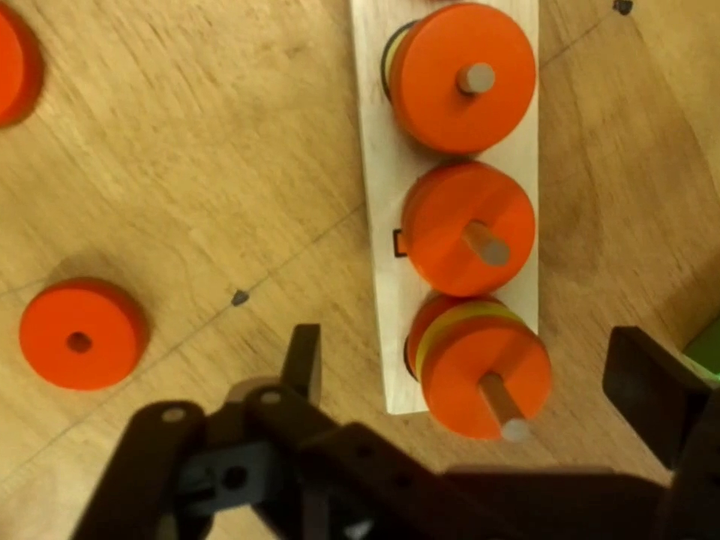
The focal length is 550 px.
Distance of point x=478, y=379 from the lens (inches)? About 6.0 inches.
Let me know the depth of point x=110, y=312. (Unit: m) 0.171 meters.
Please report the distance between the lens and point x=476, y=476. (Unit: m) Approximately 0.094 meters.
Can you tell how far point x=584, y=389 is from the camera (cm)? I'd estimate 20.7 centimeters.
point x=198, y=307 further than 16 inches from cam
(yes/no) no
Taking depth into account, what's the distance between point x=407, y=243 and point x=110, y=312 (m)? 0.095 meters
